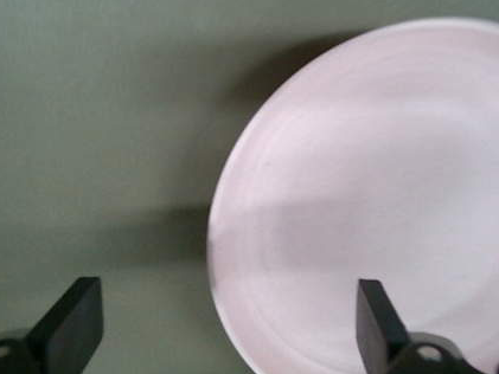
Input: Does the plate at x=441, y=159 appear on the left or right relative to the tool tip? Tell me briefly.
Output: Right, judging by the image.
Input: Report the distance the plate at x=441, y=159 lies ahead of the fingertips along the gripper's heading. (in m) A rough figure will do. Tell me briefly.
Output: The plate at x=441, y=159: 0.07 meters.
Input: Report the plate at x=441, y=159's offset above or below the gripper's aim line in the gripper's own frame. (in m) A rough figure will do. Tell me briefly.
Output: 0.04 meters up relative to the gripper axis.
